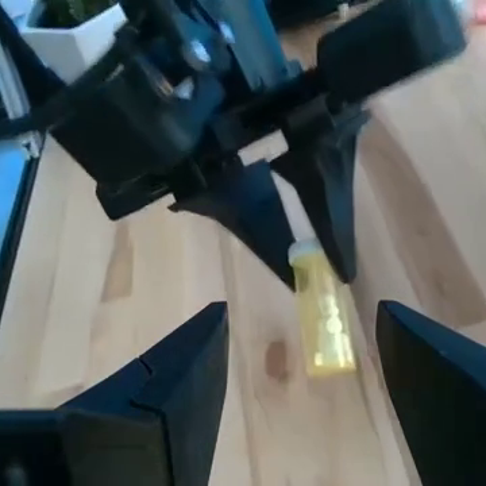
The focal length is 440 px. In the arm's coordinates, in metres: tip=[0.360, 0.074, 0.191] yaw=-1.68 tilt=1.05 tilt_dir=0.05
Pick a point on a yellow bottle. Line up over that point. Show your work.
Yellow bottle: pixel (326, 321)
Where the gripper would land: (373, 474)
Offset right in the picture ≈ -0.010 m
Offset up in the picture ≈ 0.061 m
Picture right, in the arm's axes = (cos(yaw), sin(yaw)) = (cos(-1.68), sin(-1.68)) = (-0.109, -0.994)
Picture up, in the arm's axes = (-sin(yaw), cos(yaw)) = (0.994, -0.109)
Move = offset right · picture right + offset up · picture up = -0.010 · (-0.109, -0.994) + 0.061 · (0.994, -0.109) = (0.062, 0.003) m
Goal = tip + move = (0.360, 0.074) + (0.062, 0.003) = (0.422, 0.077) m
Distance to move = √(0.062² + 0.003²) = 0.062 m
Already lined up (within 0.02 m)? 0.062 ≥ 0.02, so no
